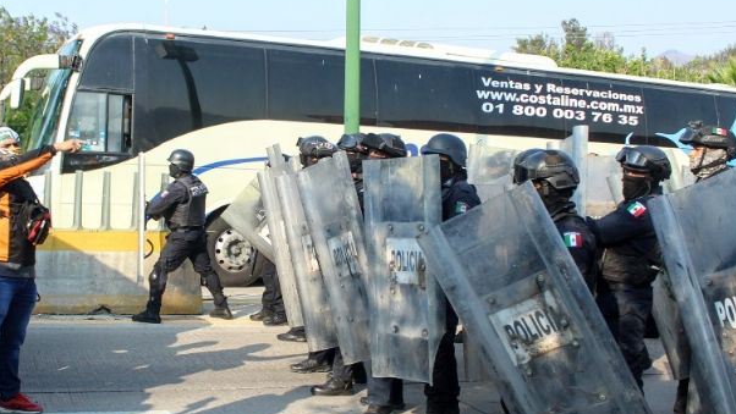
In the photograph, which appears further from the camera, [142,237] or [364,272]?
[142,237]

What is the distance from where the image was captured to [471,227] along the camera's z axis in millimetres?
4339

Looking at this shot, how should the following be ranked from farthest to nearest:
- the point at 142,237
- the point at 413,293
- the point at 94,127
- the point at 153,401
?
the point at 94,127
the point at 142,237
the point at 153,401
the point at 413,293

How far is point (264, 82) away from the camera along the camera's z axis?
50.0 ft

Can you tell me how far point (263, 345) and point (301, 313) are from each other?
1661 millimetres

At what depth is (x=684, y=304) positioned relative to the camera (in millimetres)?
4015

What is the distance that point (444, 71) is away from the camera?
54.3 feet

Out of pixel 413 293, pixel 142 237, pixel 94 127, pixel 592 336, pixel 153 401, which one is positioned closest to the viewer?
pixel 592 336

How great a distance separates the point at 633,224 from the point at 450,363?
1237 mm

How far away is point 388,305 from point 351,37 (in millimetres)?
7147

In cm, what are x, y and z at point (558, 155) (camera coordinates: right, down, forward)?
(86, -23, 487)

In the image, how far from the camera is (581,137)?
926 cm

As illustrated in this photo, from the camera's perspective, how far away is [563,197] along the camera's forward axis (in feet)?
16.0

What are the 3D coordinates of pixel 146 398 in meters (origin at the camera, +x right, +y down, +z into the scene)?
(-1.48, 1.28, 6.90)

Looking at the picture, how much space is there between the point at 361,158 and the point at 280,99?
806 centimetres

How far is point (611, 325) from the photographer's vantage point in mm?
5596

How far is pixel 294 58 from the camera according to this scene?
15.5 m

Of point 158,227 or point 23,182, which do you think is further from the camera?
point 158,227

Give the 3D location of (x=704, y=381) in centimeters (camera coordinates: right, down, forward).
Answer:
(125, 65, 398)

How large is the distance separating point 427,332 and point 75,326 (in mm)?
5178

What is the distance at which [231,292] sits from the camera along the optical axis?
14.1 m

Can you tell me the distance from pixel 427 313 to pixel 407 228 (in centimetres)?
45
